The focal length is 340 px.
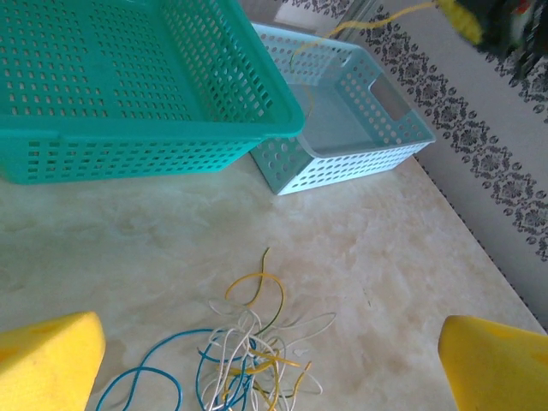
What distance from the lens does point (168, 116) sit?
1.203ft

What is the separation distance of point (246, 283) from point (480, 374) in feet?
0.80

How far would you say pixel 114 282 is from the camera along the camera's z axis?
254 millimetres

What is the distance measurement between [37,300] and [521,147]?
701mm

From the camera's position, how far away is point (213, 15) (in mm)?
374

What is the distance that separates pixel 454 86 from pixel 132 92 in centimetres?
57.2

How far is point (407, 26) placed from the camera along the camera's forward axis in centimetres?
66.9

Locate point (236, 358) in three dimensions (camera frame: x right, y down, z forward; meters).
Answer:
(-0.025, 0.120, 0.267)

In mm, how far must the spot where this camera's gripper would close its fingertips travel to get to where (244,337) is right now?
183

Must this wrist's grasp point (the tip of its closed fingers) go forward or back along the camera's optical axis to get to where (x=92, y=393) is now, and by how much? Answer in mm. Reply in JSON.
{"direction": "forward", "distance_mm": 118}

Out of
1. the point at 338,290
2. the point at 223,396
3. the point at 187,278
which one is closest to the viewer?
the point at 223,396

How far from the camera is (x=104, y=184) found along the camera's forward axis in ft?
0.96

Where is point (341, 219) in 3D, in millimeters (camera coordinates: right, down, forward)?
(92, 14, 425)

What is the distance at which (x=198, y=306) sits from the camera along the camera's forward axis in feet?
0.91

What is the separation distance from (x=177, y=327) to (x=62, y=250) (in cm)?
10.3

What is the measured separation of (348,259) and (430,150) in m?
0.41

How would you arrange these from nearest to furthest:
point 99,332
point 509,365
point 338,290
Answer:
1. point 509,365
2. point 99,332
3. point 338,290

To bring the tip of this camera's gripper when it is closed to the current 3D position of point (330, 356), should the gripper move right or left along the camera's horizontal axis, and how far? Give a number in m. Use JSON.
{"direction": "right", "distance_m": 0.057}

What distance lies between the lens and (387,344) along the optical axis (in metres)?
0.35

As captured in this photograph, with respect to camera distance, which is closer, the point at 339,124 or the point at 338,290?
the point at 338,290

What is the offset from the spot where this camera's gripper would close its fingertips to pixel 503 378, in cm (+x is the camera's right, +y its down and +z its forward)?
(4.9, 0.2, -2.3)

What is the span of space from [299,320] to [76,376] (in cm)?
25.3

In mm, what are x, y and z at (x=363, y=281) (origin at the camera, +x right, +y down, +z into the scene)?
(109, 84, 386)

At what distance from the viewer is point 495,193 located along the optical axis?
1.997 feet

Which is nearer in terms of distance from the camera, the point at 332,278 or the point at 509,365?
the point at 509,365

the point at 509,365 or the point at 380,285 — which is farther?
the point at 380,285

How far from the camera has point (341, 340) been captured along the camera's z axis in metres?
0.33
